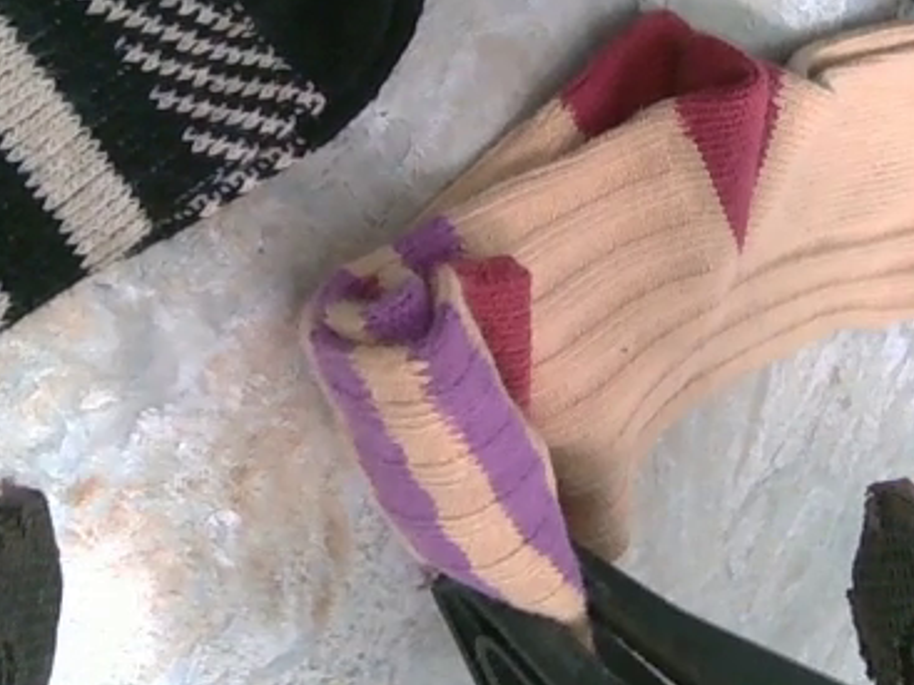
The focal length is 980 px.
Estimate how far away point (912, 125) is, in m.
0.257
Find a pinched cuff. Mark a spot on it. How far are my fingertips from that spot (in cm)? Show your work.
Where the fingertips would meet: at (459, 539), depth ≈ 9.6 cm
Pinched cuff: at (449, 449), depth ≈ 14.1 cm
Ahead = object depth − fingertip depth = 14.1 − 9.6 = 4.5 cm
Right of the fingertips ≈ -0.1 cm
Down from the fingertips ≈ 0.3 cm
Straight-line distance = √(ahead² + right² + down²) = √(4.5² + (-0.1)² + 0.3²) = 4.5 cm
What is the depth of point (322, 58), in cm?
14.1
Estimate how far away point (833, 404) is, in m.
0.289
